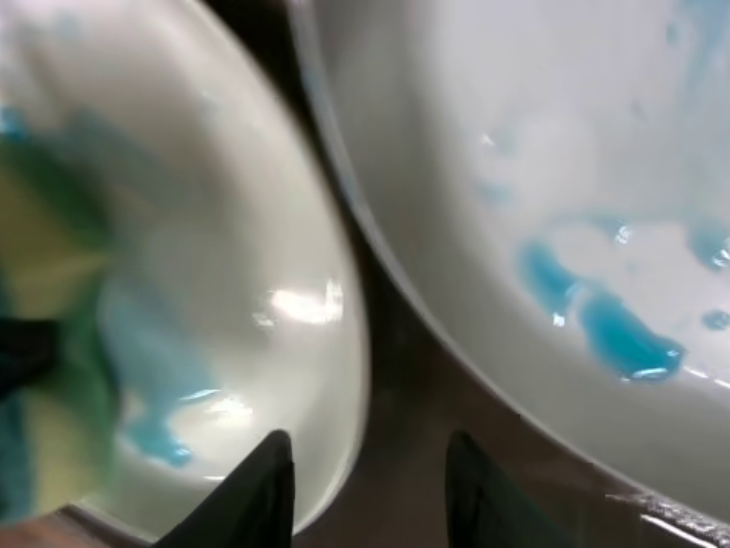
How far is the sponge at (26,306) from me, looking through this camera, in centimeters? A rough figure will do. Roughly 14cm.
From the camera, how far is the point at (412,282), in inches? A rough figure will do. Roughly 4in.
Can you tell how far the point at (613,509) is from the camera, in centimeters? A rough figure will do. Roughly 12cm.
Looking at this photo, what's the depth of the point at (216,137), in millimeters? Roughly 115mm.
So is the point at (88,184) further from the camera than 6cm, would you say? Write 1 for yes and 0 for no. 1
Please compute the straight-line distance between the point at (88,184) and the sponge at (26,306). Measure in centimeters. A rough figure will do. Roughly 4cm.
